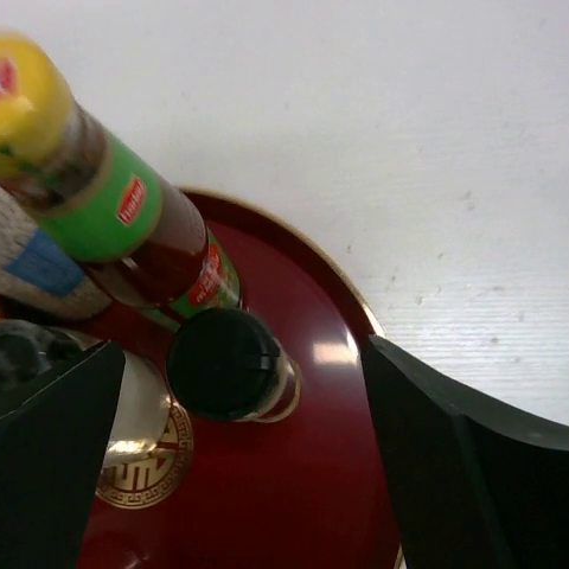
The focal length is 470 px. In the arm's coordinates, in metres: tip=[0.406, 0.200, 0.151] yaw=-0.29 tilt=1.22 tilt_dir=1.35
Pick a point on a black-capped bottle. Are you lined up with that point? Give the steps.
Black-capped bottle: at (228, 365)
Spot straight below the gripper: (248, 355)
Offset right in the picture ≈ -0.008 m
Offset up in the picture ≈ -0.002 m
Picture right, in the arm's axes = (cos(yaw), sin(yaw)) = (cos(-0.29), sin(-0.29)) = (0.958, -0.286)
Picture up, in the arm's axes = (-sin(yaw), cos(yaw)) = (0.286, 0.958)
Move = offset right × picture right + offset up × picture up = -0.008 × (0.958, -0.286) + (-0.002) × (0.286, 0.958) = (-0.008, 0.000) m
New position = tip + move = (0.406, 0.200) + (-0.008, 0.000) = (0.398, 0.200) m
Distance to move = √((-0.008)² + 0.000²) = 0.008 m
Lined up (within 0.02 m)? 0.008 < 0.02, so yes
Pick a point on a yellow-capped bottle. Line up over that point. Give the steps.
Yellow-capped bottle: at (95, 190)
Spot straight below the gripper: (248, 355)
Offset right in the picture ≈ -0.034 m
Offset up in the picture ≈ 0.040 m
Picture right, in the arm's axes = (cos(yaw), sin(yaw)) = (cos(-0.29), sin(-0.29)) = (0.958, -0.286)
Picture up, in the arm's axes = (-sin(yaw), cos(yaw)) = (0.286, 0.958)
Move = offset right × picture right + offset up × picture up = -0.034 × (0.958, -0.286) + 0.040 × (0.286, 0.958) = (-0.021, 0.048) m
New position = tip + move = (0.406, 0.200) + (-0.021, 0.048) = (0.385, 0.248) m
Distance to move = √((-0.021)² + 0.048²) = 0.052 m
Already lined up (within 0.02 m)? 0.052 ≥ 0.02, so no
